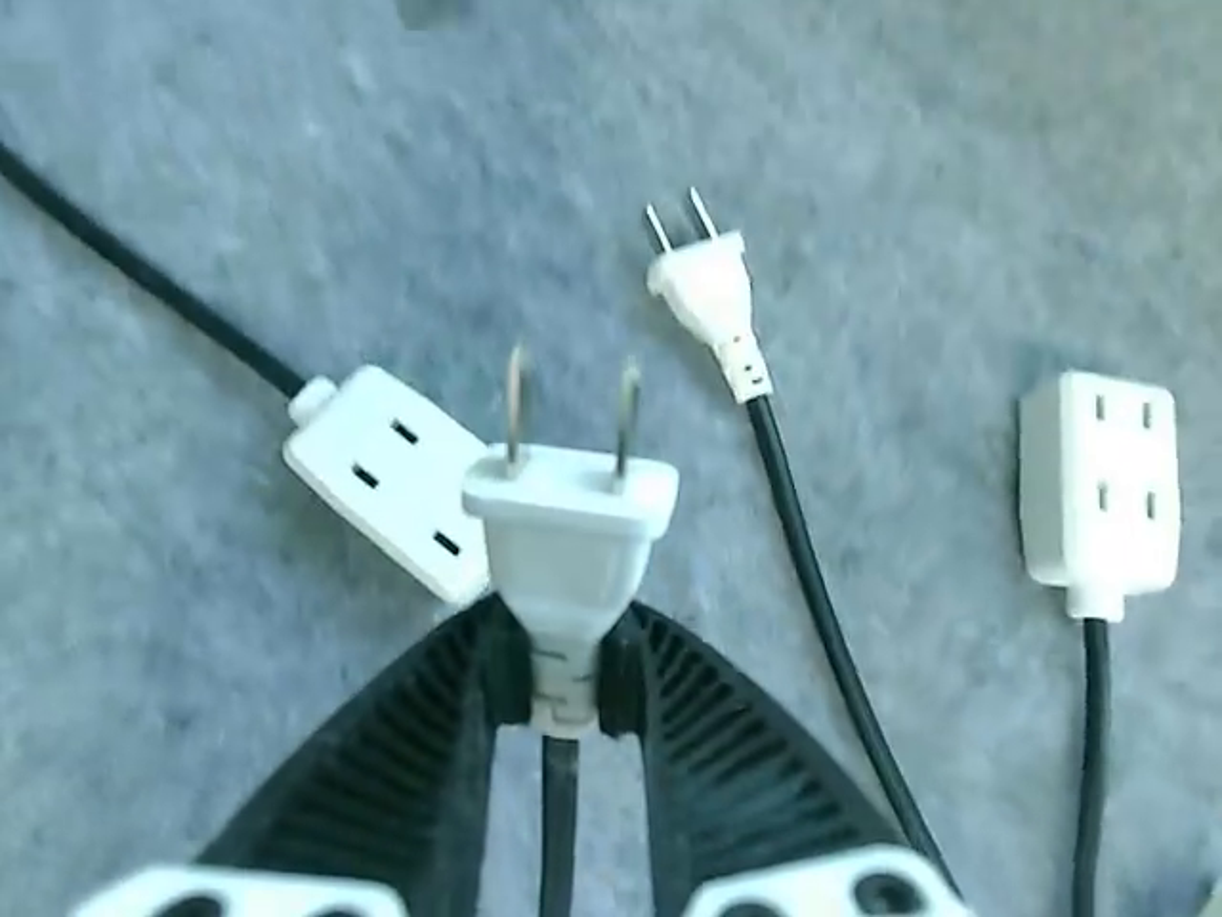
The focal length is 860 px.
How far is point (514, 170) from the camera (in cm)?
21.6
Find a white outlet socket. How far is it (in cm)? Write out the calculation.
Position in the image: (390, 478)
Opposite edges: (358, 530), (451, 419)
Apparent span = sqrt((451 - 358)**2 + (530 - 419)**2) = 145 px
Actual span ~ 2.9 cm
Depth = focal length * actual span / apparent span = 860 * 2.9 / 145 = 17.2 cm
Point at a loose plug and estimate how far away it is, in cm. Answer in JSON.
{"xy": [709, 293], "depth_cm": 20.5}
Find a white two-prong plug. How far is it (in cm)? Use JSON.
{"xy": [571, 520], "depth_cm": 10.9}
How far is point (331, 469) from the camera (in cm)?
17.2
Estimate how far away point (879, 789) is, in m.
0.196
